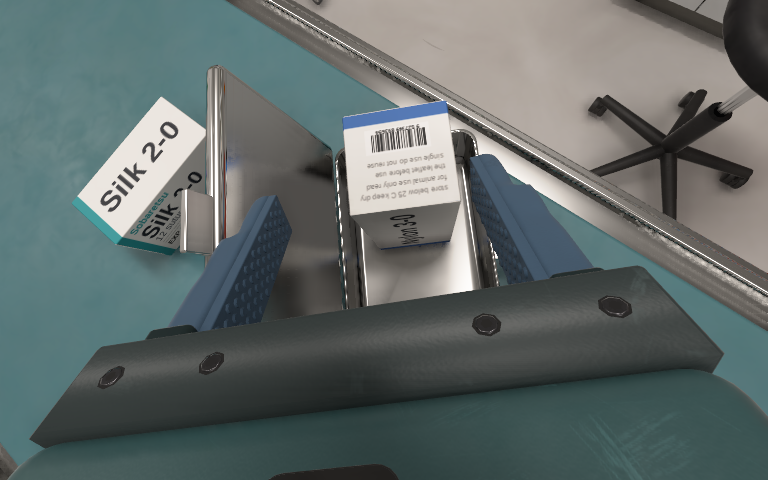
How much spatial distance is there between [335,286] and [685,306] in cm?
26.4

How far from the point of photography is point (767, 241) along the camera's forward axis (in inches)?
38.46

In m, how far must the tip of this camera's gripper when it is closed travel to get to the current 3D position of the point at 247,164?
0.075

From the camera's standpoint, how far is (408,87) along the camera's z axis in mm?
336

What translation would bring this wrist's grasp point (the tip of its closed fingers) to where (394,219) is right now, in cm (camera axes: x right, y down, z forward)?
(1.0, 0.7, 5.2)

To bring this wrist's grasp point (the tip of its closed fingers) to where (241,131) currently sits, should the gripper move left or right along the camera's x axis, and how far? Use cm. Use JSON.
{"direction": "left", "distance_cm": 7.0}

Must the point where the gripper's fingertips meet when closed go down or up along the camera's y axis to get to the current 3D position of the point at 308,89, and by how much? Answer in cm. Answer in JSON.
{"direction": "up", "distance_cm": 13.0}

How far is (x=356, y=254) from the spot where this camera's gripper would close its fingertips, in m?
0.151

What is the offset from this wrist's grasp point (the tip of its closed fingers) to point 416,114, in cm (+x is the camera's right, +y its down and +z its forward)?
(2.2, -5.1, 4.2)

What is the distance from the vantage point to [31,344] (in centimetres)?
33.3

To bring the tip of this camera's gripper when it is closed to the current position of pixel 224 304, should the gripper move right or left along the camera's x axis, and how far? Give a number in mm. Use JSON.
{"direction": "left", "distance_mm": 41}

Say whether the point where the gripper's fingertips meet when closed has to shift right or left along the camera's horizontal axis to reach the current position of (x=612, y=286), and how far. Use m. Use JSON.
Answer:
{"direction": "right", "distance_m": 0.043}

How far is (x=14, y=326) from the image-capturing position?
33.9cm

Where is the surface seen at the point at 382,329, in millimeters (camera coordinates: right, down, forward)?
(0, 16, 63)

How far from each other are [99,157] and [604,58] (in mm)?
1382

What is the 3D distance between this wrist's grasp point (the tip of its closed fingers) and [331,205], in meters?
0.110

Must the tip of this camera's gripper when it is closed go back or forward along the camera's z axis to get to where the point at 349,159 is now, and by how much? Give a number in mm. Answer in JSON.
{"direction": "forward", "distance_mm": 43}

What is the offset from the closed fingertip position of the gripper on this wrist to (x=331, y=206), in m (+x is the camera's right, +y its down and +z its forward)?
(-0.035, -0.006, 0.104)

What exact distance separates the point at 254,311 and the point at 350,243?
169 mm

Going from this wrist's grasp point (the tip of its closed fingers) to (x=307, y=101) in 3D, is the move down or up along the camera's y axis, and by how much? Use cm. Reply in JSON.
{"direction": "up", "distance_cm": 11.7}
